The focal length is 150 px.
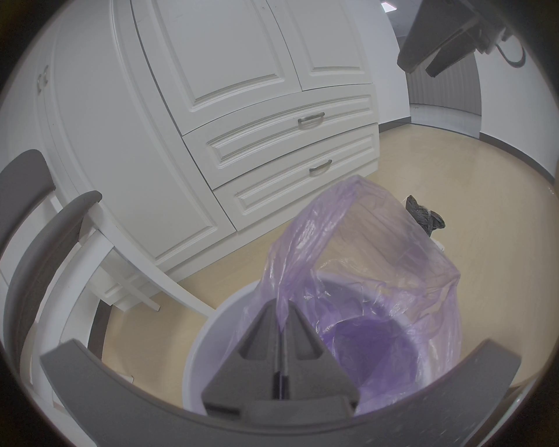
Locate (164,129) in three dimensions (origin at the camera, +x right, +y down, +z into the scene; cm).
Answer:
(-30.7, -25.5, 30.2)

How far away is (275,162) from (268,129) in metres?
0.110

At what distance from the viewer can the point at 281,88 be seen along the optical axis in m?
0.366

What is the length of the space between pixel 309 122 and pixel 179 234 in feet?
1.918

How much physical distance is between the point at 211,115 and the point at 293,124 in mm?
252

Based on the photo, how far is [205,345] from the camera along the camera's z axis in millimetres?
131

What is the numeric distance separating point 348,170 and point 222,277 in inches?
27.33

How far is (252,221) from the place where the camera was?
0.559 metres

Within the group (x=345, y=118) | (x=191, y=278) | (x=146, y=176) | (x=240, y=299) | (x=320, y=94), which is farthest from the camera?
(x=191, y=278)

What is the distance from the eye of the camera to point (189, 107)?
30.2 centimetres

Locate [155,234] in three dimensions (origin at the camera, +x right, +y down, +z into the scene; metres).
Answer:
(-0.420, 0.035, 0.424)

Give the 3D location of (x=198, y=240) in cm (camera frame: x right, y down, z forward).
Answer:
(-28.9, 5.7, 50.1)

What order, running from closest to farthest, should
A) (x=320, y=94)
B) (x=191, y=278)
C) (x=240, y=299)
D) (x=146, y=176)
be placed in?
(x=240, y=299) → (x=146, y=176) → (x=320, y=94) → (x=191, y=278)

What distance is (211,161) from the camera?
0.399 metres

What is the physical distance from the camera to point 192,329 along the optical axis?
1.228 ft

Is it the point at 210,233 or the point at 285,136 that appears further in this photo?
the point at 210,233

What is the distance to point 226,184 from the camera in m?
0.453

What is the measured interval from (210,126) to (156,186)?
23.6 centimetres

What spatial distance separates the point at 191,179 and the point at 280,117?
13.11 inches

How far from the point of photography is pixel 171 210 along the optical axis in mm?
417

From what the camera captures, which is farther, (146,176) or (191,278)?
(191,278)

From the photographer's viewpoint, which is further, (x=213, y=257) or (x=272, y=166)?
(x=213, y=257)

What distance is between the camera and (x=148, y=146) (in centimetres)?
30.2
